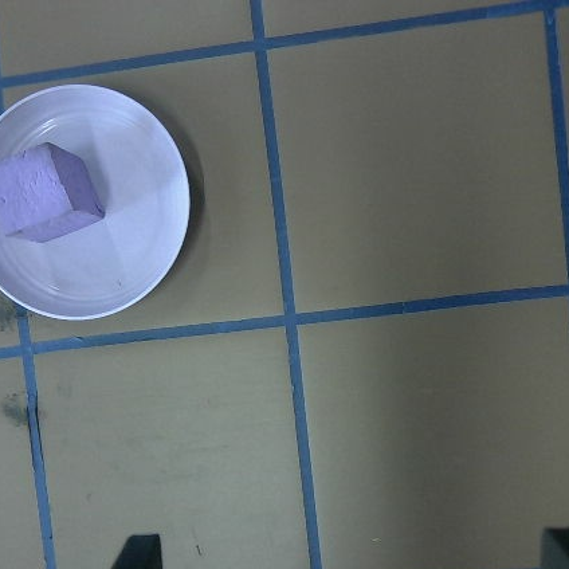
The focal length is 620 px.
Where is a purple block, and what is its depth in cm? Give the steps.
Location: (43, 193)
Edges: (25, 150), (58, 235)
Size in pixels = √((58 − 25)² + (235 − 150)²) = 91 px
Real size ≈ 7.2 cm
Depth = focal length × real size / size in pixels = 620 × 7.2 / 91 = 49.1 cm
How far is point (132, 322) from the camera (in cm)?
55.1
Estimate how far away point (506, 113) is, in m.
0.52
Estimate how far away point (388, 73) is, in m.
0.53
